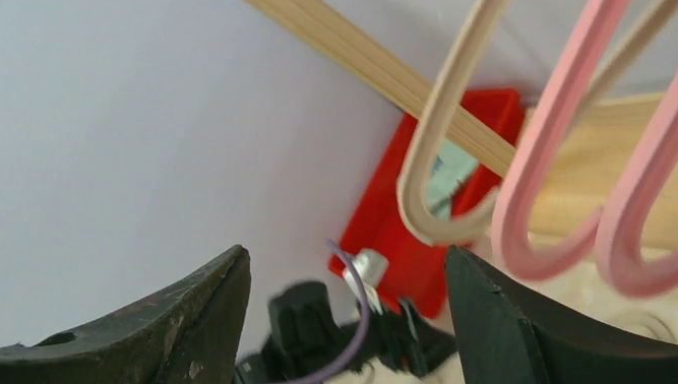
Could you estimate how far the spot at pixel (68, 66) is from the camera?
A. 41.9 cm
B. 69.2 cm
B
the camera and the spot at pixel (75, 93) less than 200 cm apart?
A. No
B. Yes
B
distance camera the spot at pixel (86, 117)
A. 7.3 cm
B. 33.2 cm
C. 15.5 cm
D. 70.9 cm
D
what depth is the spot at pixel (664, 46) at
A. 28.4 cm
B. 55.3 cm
B
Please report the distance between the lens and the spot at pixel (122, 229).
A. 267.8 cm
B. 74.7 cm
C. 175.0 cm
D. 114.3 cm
B
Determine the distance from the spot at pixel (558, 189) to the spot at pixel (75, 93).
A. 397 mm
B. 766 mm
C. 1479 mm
B
